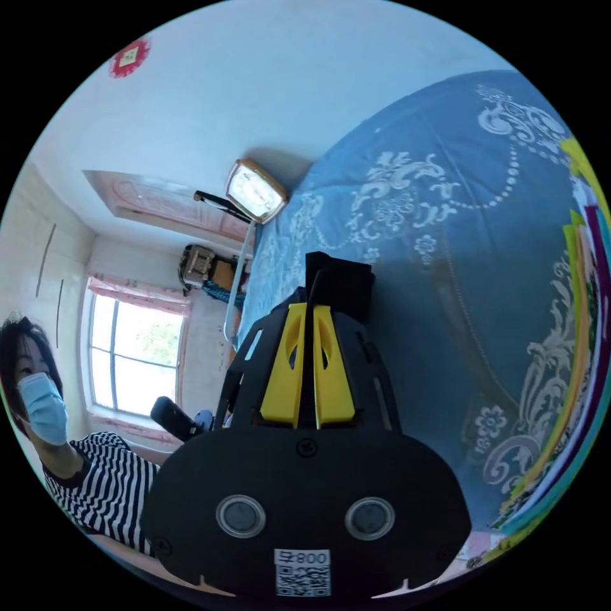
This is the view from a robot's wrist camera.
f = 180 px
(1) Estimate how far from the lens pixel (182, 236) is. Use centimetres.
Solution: Approximately 209.8 centimetres
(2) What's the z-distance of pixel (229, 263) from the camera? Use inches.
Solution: Approximately 111.3 inches
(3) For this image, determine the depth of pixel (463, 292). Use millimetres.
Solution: Approximately 212 millimetres
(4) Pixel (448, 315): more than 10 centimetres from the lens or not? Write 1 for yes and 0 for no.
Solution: 1
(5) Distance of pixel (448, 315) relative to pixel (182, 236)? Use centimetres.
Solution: Approximately 299.6 centimetres
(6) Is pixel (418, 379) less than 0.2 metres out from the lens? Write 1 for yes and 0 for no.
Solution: 0
